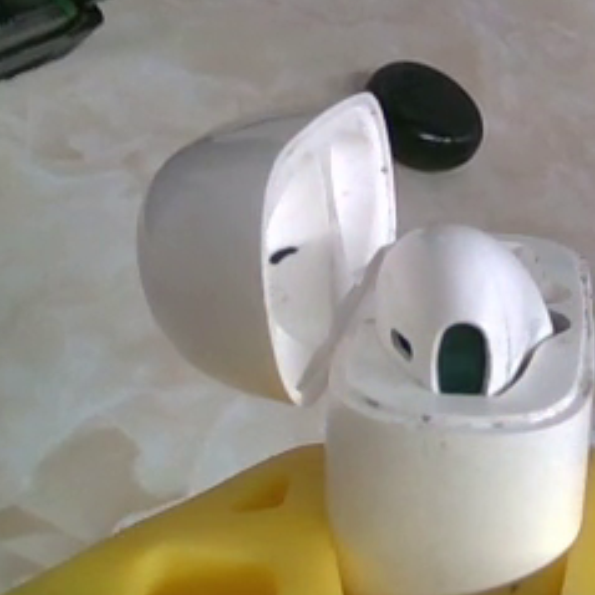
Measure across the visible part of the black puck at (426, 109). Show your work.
True size ≈ 4.7 cm
Endpoints: (406, 61), (451, 169)
Size in pixels = √((451 - 406)² + (169 - 61)²) = 117 px
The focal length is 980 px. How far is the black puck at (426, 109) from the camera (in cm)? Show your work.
Depth = focal length × true size / size in pixels = 980 × 4.7 / 117 = 39.4 cm
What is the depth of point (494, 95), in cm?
43.8
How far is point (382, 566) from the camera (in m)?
0.070
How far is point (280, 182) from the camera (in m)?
0.082
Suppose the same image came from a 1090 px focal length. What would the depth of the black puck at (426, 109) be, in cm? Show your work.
Depth = focal length × true size / size in pixels = 1090 × 4.7 / 117 = 43.8 cm
